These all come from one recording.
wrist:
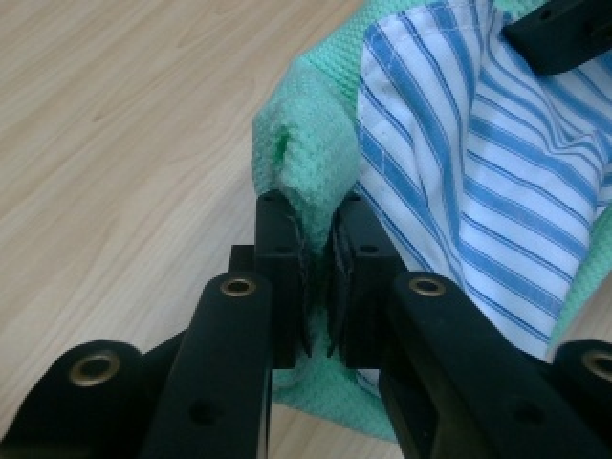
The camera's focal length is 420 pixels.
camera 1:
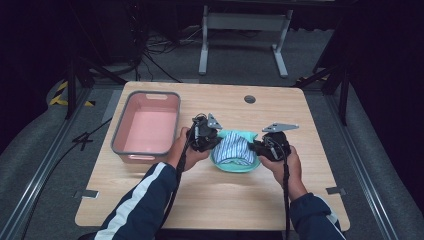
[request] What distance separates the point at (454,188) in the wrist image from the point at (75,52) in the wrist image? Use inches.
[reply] 10.9 inches
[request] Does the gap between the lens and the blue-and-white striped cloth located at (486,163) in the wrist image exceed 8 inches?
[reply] nope
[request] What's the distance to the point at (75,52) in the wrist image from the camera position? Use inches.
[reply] 10.9 inches
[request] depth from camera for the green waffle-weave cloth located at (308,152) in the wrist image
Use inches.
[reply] 3.7 inches
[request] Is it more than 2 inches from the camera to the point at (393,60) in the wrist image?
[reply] yep
